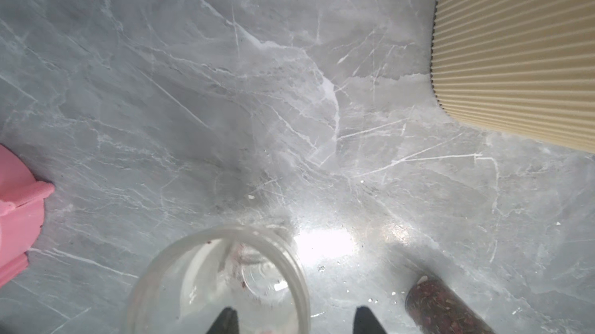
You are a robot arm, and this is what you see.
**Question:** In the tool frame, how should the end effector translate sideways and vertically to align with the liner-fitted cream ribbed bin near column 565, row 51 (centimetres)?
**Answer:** Right 13.4 cm, then up 7.7 cm.

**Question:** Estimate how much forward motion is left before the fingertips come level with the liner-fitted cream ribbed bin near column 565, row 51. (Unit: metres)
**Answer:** 0.084 m.

